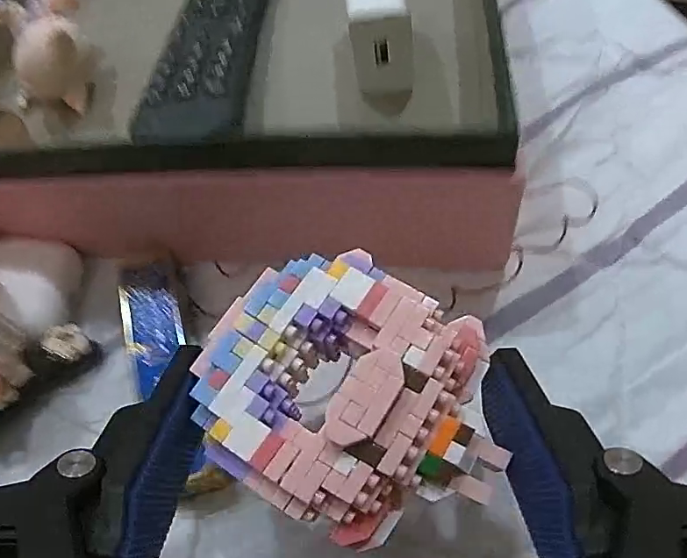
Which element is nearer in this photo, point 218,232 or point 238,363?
point 238,363

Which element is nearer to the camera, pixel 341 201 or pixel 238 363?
pixel 238 363

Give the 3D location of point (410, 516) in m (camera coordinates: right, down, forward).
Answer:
(0.017, 0.063, 0.133)

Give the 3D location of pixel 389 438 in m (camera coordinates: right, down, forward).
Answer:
(0.008, 0.028, 0.091)

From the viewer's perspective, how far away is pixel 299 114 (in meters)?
0.21

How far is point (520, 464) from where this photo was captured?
93 mm

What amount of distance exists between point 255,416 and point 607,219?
0.442 ft

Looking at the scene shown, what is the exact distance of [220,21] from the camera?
0.731 feet

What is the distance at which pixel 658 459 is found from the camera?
128 millimetres

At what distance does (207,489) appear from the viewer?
0.14m

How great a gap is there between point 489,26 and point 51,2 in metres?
0.20

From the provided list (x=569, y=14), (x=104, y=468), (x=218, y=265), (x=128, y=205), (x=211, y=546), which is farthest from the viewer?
(x=569, y=14)

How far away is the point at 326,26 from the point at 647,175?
0.16 metres

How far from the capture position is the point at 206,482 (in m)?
0.14

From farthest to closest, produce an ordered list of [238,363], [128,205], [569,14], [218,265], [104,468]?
1. [569,14]
2. [218,265]
3. [128,205]
4. [238,363]
5. [104,468]

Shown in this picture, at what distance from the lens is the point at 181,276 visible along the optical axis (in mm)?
176

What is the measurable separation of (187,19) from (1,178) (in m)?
0.12

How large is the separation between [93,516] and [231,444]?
3.0 cm

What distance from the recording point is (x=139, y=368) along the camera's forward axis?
0.15m

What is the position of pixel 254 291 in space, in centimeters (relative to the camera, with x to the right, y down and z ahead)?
(-1.8, 0.3, 10.5)

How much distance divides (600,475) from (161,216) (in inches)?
5.45

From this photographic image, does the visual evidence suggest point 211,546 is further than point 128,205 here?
No

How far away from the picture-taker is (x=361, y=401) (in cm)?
9.2
